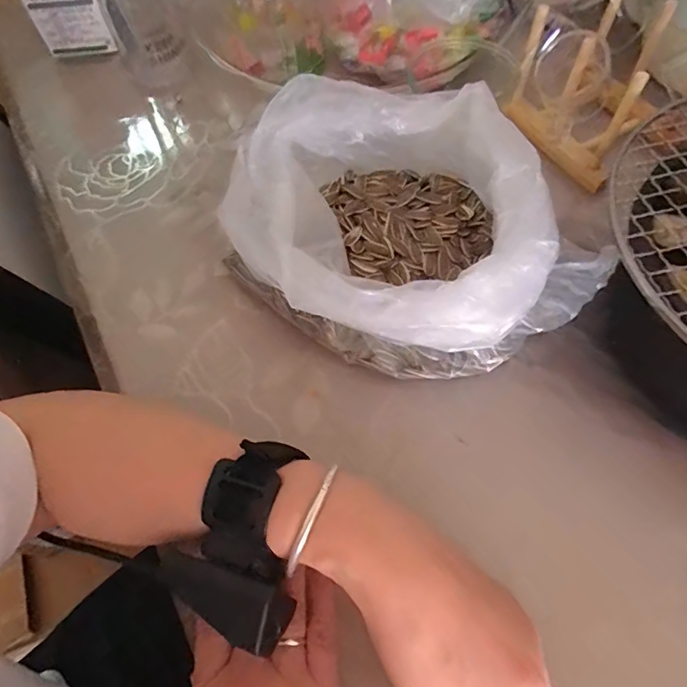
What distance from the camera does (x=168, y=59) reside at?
517 millimetres

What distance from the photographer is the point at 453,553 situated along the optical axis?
224 mm

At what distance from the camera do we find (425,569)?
217 millimetres

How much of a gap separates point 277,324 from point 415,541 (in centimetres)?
19.7

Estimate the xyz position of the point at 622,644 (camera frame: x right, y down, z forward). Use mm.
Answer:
(158, 171, 277)

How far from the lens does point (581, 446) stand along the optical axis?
1.121ft

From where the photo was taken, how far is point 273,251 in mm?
292

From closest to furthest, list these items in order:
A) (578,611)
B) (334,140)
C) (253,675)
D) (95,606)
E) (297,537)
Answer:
(297,537)
(253,675)
(578,611)
(334,140)
(95,606)

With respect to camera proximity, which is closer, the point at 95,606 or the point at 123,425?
the point at 123,425

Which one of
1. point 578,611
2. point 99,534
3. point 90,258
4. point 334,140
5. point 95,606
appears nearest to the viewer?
point 578,611

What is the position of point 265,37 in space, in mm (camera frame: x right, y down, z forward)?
(-81, -317, 504)

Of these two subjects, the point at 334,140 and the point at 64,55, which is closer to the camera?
the point at 334,140

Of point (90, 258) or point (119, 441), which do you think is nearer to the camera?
point (119, 441)

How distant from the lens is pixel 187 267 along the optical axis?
40.9 centimetres

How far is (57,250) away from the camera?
1.378 ft

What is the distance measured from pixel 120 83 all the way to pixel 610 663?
0.696 meters

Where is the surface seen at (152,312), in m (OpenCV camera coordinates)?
(-0.152, -0.024, 0.387)

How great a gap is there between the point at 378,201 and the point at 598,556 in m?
0.292

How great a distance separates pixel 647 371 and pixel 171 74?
1.789 ft

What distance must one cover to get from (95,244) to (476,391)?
13.56 inches

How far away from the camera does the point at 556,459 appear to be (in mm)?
336

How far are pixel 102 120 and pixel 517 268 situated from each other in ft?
1.864

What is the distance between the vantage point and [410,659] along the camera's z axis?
0.205m
